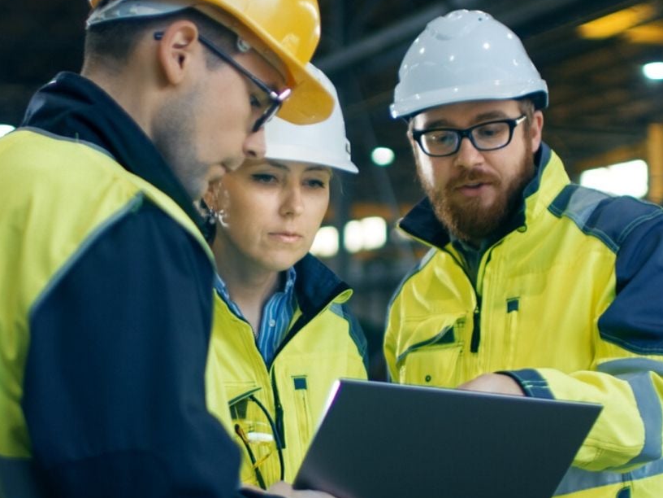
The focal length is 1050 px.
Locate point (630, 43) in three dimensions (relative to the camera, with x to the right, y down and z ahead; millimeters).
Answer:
(3356, -2300, 11674)

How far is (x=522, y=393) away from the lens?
1.92 metres

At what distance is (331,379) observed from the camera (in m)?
2.46

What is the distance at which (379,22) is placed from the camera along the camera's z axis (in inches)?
582

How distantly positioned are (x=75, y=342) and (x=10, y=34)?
15.9m

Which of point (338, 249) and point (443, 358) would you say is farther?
point (338, 249)

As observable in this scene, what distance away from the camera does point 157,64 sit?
4.61ft

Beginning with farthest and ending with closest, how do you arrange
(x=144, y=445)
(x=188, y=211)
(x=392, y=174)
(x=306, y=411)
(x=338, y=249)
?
(x=392, y=174), (x=338, y=249), (x=306, y=411), (x=188, y=211), (x=144, y=445)

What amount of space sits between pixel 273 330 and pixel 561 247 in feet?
2.33

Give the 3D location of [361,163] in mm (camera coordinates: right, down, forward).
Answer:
(664, -1866, 22814)

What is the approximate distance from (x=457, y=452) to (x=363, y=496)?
18 centimetres

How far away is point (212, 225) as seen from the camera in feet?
8.16

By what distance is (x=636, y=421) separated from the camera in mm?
1977

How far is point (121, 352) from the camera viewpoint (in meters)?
1.15

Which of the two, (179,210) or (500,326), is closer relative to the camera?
(179,210)

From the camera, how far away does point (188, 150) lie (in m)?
1.43

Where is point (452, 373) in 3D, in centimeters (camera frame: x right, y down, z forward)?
(29, 30, 250)

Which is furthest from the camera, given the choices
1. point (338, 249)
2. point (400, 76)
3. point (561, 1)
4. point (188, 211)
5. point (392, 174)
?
point (392, 174)

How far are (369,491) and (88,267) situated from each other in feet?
2.51

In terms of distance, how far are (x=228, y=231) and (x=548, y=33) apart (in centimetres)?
594

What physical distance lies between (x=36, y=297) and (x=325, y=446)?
0.63 m

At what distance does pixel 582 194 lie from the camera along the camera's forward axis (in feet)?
7.98

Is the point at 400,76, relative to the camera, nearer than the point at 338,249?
Yes
